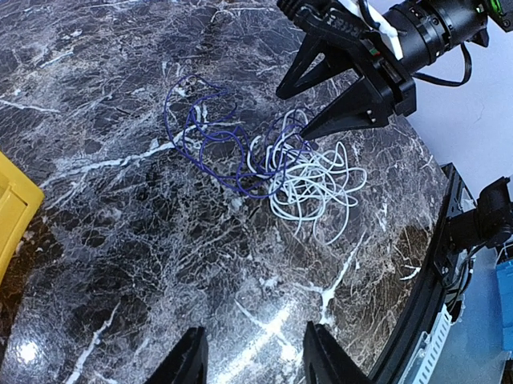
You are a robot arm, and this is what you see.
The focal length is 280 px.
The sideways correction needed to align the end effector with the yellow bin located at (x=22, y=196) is 16 cm left.
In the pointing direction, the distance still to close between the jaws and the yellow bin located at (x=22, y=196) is 7 cm.
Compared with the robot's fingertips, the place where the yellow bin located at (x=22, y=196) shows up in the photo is higher.
